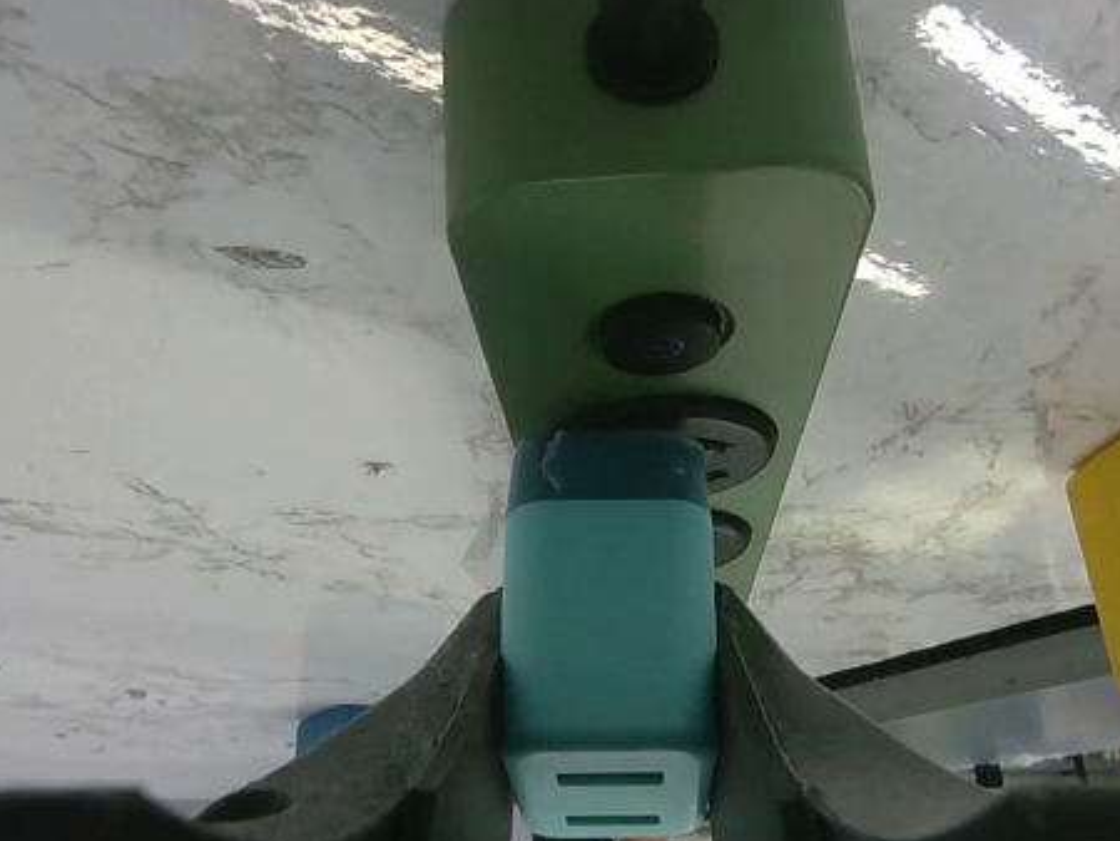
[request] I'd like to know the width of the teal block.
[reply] 26 mm
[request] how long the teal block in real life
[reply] 56 mm
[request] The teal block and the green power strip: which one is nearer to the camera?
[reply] the green power strip
